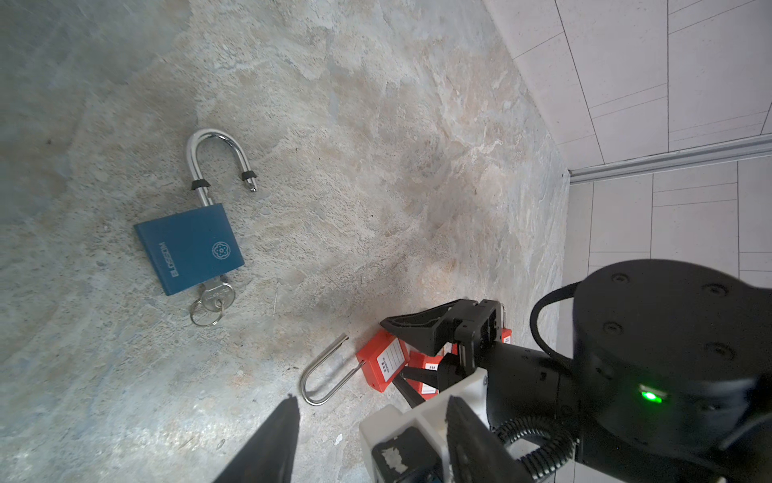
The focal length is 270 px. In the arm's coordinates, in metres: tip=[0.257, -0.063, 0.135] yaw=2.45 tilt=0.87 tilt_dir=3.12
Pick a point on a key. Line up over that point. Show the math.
Key: pixel (215, 295)
Spot straight below the gripper: (243, 339)
Gap right in the picture: about -0.020 m
Gap up in the picture: about 0.030 m
Picture right, in the arm's axes = (cos(yaw), sin(yaw)) = (cos(2.45), sin(2.45)) = (-0.770, 0.638)
Picture up, in the arm's axes = (-sin(yaw), cos(yaw)) = (-0.638, -0.770)
Move = gap right * picture right + gap up * picture up = -0.020 * (-0.770, 0.638) + 0.030 * (-0.638, -0.770) = (-0.004, -0.036) m
Goal = tip + move = (0.257, -0.063) + (-0.004, -0.036) = (0.253, -0.099) m
Length of the move = sqrt((-0.004)^2 + (-0.036)^2) = 0.036 m
Lined up already (within 0.02 m)? 0.036 >= 0.02, so no
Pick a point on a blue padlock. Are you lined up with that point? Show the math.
Blue padlock: pixel (190, 248)
Spot straight below the gripper: (243, 339)
Gap right in the picture: about -0.035 m
Gap up in the picture: about 0.057 m
Picture right, in the arm's axes = (cos(yaw), sin(yaw)) = (cos(2.45), sin(2.45)) = (-0.770, 0.638)
Picture up, in the arm's axes = (-sin(yaw), cos(yaw)) = (-0.638, -0.770)
Move = gap right * picture right + gap up * picture up = -0.035 * (-0.770, 0.638) + 0.057 * (-0.638, -0.770) = (-0.009, -0.066) m
Goal = tip + move = (0.257, -0.063) + (-0.009, -0.066) = (0.248, -0.129) m
Length of the move = sqrt((-0.009)^2 + (-0.066)^2) = 0.067 m
Lined up (within 0.02 m)? 0.067 >= 0.02, so no
